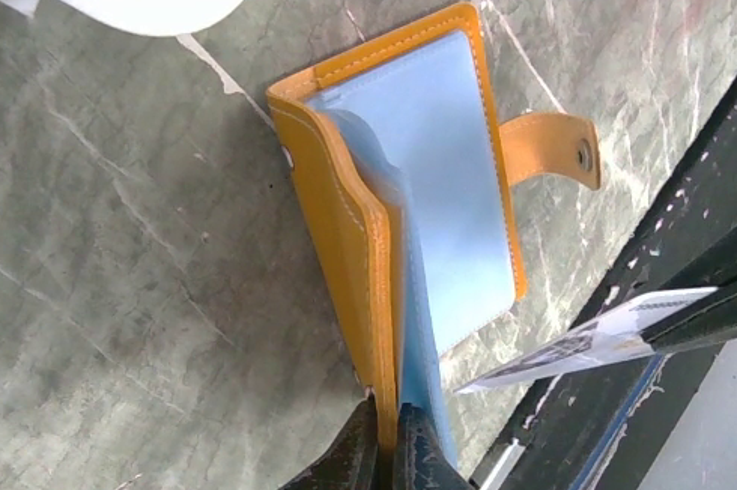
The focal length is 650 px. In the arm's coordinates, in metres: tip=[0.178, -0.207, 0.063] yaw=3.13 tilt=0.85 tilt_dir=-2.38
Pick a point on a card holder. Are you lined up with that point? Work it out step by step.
Card holder: pixel (399, 83)
Spot straight below the gripper: (279, 349)
Error right in the picture ≈ 0.035 m
Error up in the picture ≈ 0.074 m
Picture right, in the arm's axes = (cos(yaw), sin(yaw)) = (cos(3.13), sin(3.13)) = (-1.000, 0.012)
Picture up, in the arm's axes = (-sin(yaw), cos(yaw)) = (-0.012, -1.000)
Move = error right * picture right + error up * picture up = 0.035 * (-1.000, 0.012) + 0.074 * (-0.012, -1.000) = (-0.036, -0.074) m
New position = tip + move = (0.178, -0.207) + (-0.036, -0.074) = (0.142, -0.281) m
Distance to move = sqrt((-0.036)^2 + (-0.074)^2) = 0.082 m
Lined up (within 0.02 m)? 0.082 >= 0.02, so no
